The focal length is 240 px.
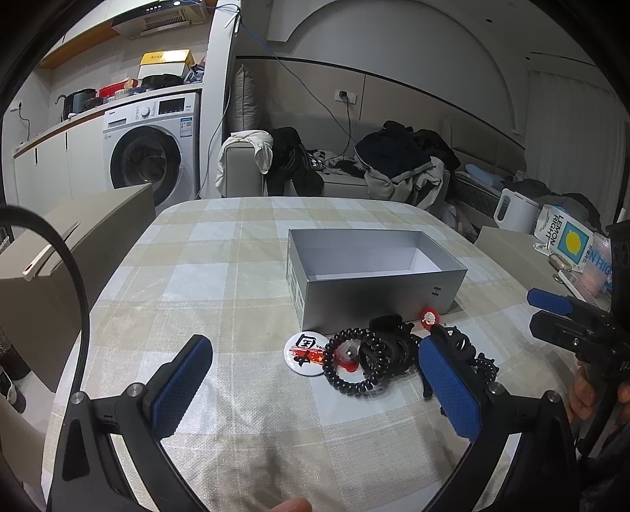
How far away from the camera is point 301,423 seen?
0.15 m

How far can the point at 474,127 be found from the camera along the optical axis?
1811 millimetres

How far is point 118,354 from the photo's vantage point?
0.16m

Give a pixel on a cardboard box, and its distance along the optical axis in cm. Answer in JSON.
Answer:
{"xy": [112, 226], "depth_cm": 32.3}

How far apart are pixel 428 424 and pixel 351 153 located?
1578 mm

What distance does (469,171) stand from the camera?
184.4 cm

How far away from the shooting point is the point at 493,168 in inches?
81.05

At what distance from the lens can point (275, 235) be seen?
1.289 ft

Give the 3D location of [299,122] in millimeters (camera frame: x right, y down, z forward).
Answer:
(-109, -1031, 1489)

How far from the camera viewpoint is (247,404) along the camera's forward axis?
0.15 m

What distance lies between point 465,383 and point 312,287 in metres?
0.14

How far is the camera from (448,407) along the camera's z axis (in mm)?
72

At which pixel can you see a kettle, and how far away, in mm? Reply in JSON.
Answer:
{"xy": [512, 213], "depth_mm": 744}

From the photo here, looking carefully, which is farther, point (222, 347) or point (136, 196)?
point (136, 196)

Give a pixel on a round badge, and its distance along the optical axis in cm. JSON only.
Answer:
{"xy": [305, 351], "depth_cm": 19.6}

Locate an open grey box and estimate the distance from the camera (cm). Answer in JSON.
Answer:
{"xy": [374, 292], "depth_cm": 20.8}

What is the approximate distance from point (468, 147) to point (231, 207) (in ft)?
8.19

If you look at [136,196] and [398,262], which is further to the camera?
[136,196]

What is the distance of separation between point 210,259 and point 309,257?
0.14 metres

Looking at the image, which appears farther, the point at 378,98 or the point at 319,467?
the point at 378,98

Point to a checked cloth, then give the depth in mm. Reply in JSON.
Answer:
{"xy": [197, 276], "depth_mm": 279}

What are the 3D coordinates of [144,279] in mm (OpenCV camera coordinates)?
(-219, 14, 255)

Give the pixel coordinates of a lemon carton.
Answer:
(567, 240)
